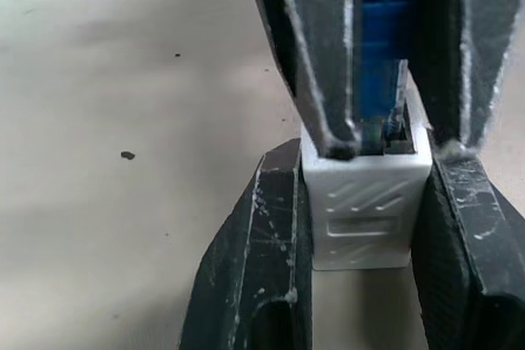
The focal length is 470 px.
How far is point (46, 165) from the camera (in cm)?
10.9
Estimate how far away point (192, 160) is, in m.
0.11
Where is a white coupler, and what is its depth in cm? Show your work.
Pixel: (363, 204)
Edge pixels: (308, 192), (426, 178)
Size in the image = sqrt((426 - 308)**2 + (192 - 178)**2) = 119 px
Real size ~ 1.9 cm
Distance = focal length * real size / size in the image = 470 * 1.9 / 119 = 7.5 cm
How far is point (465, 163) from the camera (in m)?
0.08
